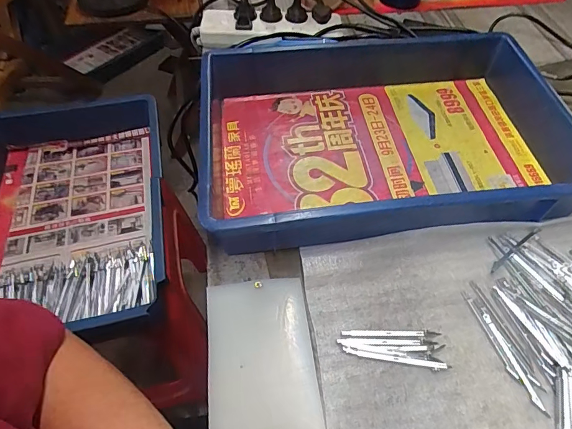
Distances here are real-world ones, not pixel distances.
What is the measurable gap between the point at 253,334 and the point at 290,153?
9.13 inches

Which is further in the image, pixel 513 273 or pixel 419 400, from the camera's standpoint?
pixel 513 273

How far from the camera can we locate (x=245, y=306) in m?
0.39

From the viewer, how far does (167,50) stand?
5.093ft

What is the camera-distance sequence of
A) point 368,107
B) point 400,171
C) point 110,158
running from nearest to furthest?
1. point 400,171
2. point 368,107
3. point 110,158

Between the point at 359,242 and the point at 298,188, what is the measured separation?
10.4 cm

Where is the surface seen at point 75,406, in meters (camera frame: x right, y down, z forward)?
(-0.137, 0.126, 0.277)

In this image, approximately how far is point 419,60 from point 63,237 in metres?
0.58

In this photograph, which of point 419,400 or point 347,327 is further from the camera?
point 347,327

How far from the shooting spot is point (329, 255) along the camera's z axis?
0.41 metres

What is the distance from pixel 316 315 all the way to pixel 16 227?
50.7 centimetres

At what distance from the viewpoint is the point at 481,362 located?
0.36 metres

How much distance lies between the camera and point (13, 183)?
69.2 centimetres

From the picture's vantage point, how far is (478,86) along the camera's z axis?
0.57 meters

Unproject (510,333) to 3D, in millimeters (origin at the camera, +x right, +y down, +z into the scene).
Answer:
(215, 114, 375)

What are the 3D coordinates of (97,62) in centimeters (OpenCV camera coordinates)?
(-66.8, -54.4, 149.8)

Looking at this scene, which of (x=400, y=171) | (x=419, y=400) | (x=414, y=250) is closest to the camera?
(x=419, y=400)

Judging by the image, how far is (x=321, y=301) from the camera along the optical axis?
0.40 meters

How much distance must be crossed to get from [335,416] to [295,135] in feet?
1.10

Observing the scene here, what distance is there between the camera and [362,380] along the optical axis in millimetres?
359

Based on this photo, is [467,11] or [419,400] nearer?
[419,400]

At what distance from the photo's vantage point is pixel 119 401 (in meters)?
0.29
